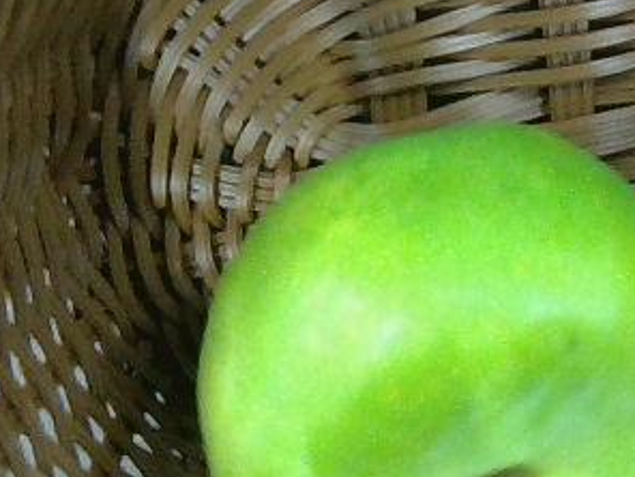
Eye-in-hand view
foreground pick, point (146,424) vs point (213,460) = Point (213,460).
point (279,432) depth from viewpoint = 13.3 cm.
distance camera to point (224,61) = 18.1 cm.
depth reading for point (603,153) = 18.5 cm.
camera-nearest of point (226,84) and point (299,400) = Point (299,400).
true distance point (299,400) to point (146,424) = 7.9 cm.
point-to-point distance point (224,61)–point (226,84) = 0.4 cm.
